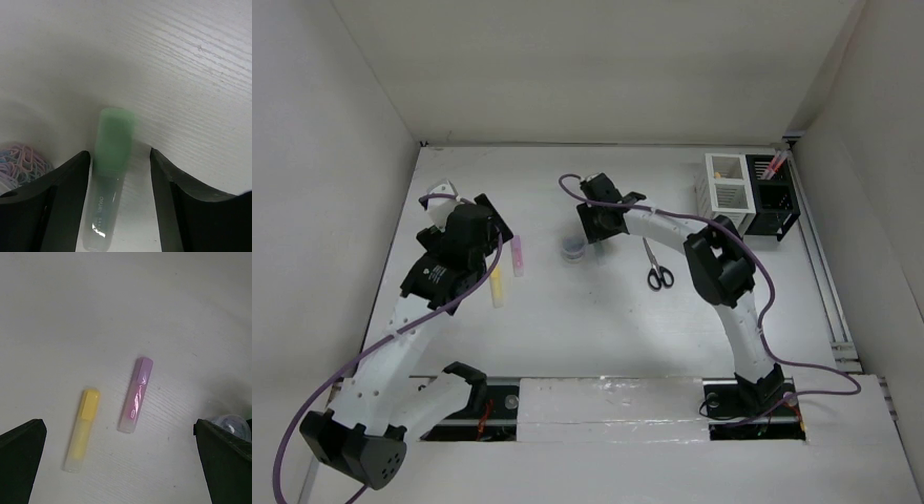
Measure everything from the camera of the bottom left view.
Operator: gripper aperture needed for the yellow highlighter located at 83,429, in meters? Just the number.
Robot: 0.024
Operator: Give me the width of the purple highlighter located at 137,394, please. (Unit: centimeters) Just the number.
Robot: 2.5
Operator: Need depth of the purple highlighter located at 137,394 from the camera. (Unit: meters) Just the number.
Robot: 0.376
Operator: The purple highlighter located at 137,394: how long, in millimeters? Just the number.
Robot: 118
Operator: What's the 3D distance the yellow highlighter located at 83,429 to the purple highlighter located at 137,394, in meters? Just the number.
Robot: 0.094
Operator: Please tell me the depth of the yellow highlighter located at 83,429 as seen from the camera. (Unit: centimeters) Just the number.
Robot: 35.2
